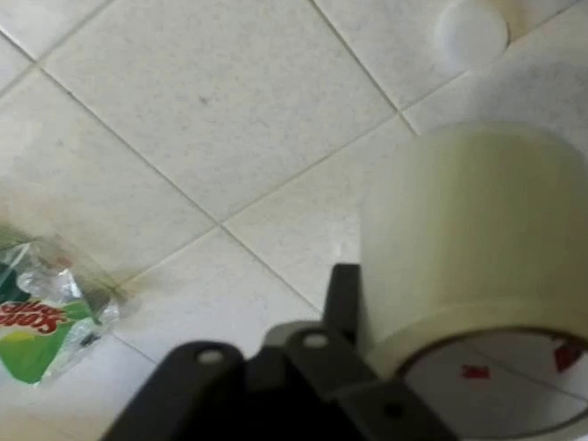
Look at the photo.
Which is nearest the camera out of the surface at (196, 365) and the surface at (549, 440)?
the surface at (196, 365)
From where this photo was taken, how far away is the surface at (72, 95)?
29.0 cm
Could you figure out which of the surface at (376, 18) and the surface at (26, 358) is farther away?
the surface at (26, 358)
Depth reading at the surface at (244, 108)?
29.1 cm
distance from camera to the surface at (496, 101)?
28.4 cm
